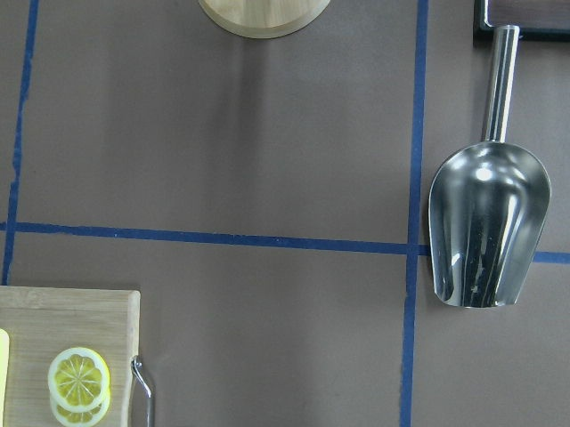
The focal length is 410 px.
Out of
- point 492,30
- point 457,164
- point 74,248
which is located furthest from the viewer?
point 74,248

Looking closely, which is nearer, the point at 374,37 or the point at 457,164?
the point at 457,164

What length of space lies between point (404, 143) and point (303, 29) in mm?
153

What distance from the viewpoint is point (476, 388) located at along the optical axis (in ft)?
1.246

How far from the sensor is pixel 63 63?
16.94 inches

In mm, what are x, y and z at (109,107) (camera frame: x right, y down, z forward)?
(-181, -108, 423)

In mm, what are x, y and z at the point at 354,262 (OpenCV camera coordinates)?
(66, 49, 395)

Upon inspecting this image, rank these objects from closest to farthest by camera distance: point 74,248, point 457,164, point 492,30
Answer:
point 457,164 → point 492,30 → point 74,248

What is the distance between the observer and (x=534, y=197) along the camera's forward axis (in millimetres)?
355

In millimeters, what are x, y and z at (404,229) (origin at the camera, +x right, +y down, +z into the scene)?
(114, 16, 393)

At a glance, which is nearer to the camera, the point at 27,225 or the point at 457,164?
the point at 457,164

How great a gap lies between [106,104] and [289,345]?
1.005 feet

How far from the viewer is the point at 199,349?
0.402 metres

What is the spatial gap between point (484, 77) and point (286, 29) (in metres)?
0.198

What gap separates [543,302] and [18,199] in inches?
20.79

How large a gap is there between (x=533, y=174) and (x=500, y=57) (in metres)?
0.111

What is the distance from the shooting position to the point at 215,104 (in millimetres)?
415

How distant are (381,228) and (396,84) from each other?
14.1 cm

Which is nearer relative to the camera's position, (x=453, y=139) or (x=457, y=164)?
(x=457, y=164)

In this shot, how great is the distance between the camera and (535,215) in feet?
1.173

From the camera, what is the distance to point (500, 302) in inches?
14.37

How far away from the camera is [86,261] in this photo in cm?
41.6

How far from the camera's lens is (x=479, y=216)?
1.171 feet
